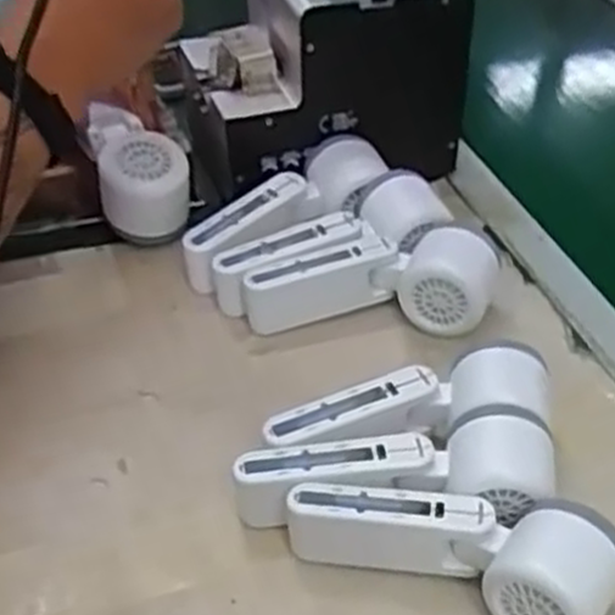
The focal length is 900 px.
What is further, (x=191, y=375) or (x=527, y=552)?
(x=191, y=375)

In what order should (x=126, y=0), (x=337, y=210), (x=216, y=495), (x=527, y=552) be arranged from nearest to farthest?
(x=527, y=552) → (x=216, y=495) → (x=126, y=0) → (x=337, y=210)

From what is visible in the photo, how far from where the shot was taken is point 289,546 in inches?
18.39

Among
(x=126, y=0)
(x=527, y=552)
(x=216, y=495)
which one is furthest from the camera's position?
(x=126, y=0)

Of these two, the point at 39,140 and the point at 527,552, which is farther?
the point at 39,140

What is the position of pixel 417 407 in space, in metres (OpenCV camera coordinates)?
(0.062, 0.057, 0.501)

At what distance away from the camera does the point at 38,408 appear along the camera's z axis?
0.54m

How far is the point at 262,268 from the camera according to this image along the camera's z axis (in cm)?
59.1

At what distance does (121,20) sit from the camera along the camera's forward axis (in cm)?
54.9

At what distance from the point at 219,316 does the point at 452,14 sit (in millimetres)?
253

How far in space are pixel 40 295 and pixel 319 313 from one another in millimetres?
182

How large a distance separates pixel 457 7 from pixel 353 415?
0.30 meters

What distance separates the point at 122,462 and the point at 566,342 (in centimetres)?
29.1

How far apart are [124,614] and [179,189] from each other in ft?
0.98

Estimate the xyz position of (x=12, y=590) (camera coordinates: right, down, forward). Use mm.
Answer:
(-144, 139, 443)

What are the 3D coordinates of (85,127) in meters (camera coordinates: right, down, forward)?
(-0.144, -0.114, 0.651)

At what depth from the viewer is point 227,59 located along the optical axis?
0.67 meters

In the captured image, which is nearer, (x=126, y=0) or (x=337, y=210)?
(x=126, y=0)

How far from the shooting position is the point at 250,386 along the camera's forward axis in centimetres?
56.1

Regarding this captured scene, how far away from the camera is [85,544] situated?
18.25 inches

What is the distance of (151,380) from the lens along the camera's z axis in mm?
561

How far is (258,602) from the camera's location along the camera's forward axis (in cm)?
44.0

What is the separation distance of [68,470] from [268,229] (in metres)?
0.21
